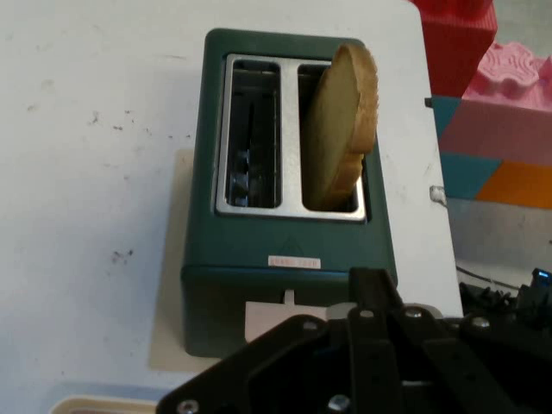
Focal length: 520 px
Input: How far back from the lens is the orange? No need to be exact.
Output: I can't tell, because I don't see any orange.
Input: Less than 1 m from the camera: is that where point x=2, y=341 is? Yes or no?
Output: yes
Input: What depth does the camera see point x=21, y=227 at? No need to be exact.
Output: 0.47 m, roughly.
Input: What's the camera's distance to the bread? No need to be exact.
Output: It's about 0.33 m away.
